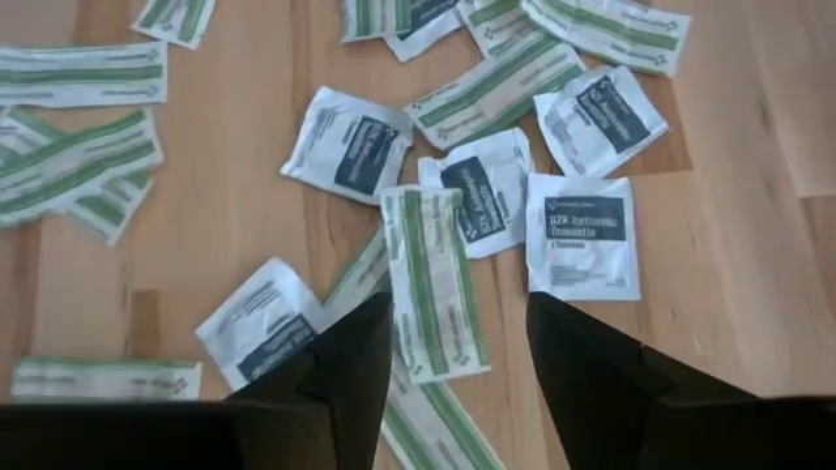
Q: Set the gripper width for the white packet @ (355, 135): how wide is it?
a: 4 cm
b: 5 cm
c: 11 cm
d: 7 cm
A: b
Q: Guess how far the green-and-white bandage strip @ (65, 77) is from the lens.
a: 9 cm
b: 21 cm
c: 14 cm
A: b
